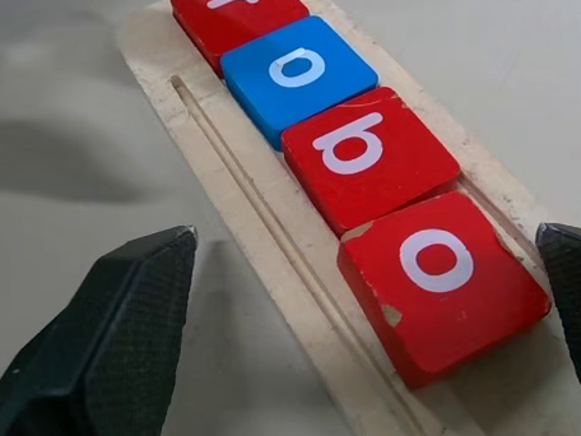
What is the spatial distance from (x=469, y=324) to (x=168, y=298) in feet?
0.169

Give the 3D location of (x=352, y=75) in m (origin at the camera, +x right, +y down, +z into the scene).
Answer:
(0.015, -0.035, 0.123)

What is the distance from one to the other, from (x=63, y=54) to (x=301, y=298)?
0.361ft

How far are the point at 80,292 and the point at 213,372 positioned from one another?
0.134 feet

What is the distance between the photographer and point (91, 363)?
0.061 meters

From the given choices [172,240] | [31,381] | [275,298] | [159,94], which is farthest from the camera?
[159,94]

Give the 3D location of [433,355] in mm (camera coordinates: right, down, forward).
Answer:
(24, 23, 85)

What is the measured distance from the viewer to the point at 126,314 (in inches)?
2.71

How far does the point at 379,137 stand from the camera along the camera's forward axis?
11.3 centimetres

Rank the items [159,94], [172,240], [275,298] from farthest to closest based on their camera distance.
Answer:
1. [159,94]
2. [275,298]
3. [172,240]

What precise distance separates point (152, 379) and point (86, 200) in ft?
0.214

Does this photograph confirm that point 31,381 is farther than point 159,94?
No

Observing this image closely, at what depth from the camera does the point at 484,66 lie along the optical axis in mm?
136

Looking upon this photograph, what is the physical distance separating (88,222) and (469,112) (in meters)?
0.101

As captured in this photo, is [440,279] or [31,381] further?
[440,279]

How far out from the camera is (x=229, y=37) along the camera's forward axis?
136 millimetres

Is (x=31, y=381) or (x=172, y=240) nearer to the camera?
(x=31, y=381)

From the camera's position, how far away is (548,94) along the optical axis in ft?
0.425

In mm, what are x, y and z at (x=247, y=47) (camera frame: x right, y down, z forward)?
(-11, -45, 132)

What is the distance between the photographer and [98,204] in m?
0.127

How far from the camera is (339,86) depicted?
0.122 m

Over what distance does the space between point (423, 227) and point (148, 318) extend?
0.053 meters

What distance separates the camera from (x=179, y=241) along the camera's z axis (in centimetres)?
8.8
